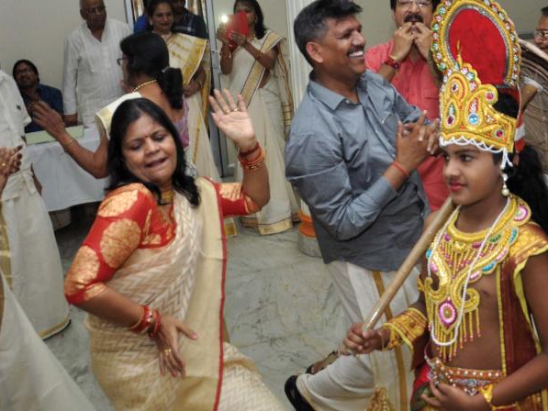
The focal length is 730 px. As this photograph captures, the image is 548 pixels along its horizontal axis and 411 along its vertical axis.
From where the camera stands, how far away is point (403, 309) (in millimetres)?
2535

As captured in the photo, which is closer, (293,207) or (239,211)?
(239,211)

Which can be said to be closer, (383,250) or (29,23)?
(383,250)

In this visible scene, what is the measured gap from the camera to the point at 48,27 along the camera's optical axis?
21.3 feet

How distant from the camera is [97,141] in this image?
5070 millimetres

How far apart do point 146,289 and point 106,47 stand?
158 inches

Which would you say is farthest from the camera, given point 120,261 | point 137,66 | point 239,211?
point 137,66

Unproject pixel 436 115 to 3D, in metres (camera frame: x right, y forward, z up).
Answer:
(0.66, 3.01, 0.37)

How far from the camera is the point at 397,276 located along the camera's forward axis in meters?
1.95

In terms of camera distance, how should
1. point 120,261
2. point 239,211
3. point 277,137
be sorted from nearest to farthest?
point 120,261, point 239,211, point 277,137

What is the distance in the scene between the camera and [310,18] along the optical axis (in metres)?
2.48

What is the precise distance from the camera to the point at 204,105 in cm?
539

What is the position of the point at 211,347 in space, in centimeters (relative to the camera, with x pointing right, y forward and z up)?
(-18, 214, -42)

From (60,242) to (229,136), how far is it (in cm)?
398

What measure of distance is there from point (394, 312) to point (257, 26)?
11.9 ft

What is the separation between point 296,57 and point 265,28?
136cm

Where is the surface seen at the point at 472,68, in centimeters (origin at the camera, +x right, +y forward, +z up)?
(48, 179, 33)

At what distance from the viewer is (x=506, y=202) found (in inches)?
72.3

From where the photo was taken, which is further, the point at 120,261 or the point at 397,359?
the point at 397,359

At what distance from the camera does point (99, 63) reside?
5.67 m

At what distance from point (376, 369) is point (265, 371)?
987mm

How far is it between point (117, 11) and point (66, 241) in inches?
88.1

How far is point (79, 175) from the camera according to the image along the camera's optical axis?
5110 millimetres
